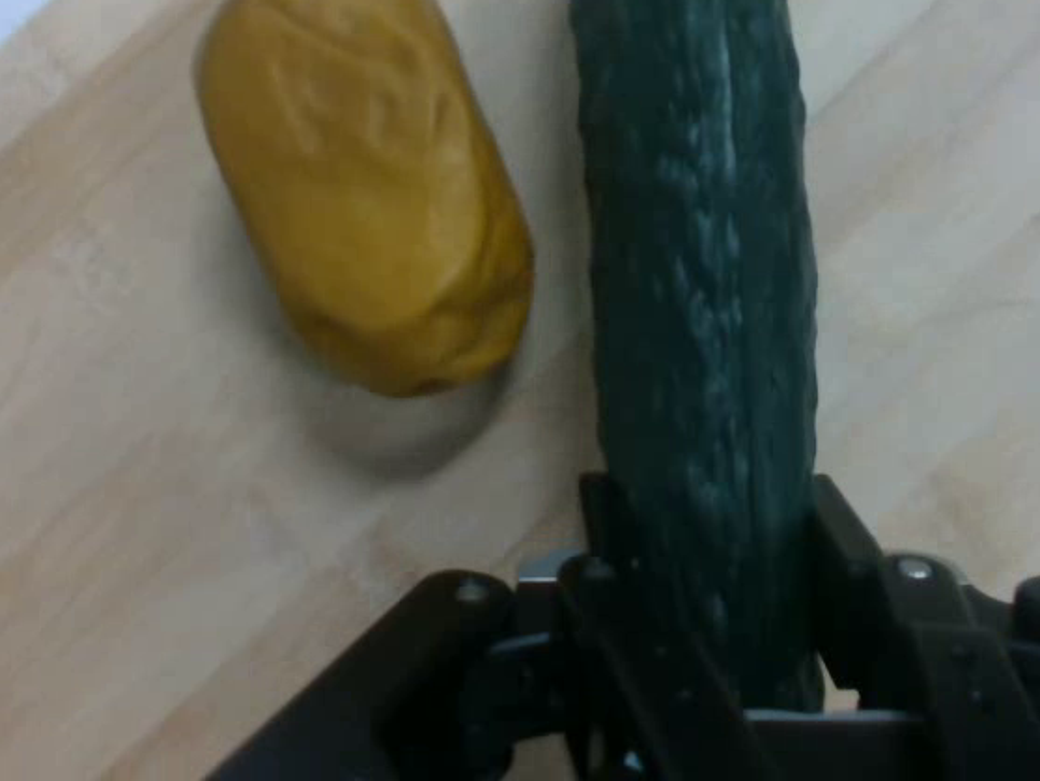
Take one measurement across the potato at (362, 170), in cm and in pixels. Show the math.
Real size ≈ 4.6 cm
Edges: (244, 219), (484, 121)
Size in pixels = √((484 − 244)² + (219 − 121)²) = 259 px
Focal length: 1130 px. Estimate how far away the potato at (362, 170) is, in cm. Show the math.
Distance from the camera = focal length × real size ÷ size in pixels = 1130 × 4.6 ÷ 259 = 20.1 cm
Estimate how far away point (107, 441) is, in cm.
24.5
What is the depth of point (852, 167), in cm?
24.8
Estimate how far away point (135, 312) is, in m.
0.25
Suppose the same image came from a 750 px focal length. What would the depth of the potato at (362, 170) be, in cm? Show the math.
Distance from the camera = focal length × real size ÷ size in pixels = 750 × 4.6 ÷ 259 = 13.3 cm
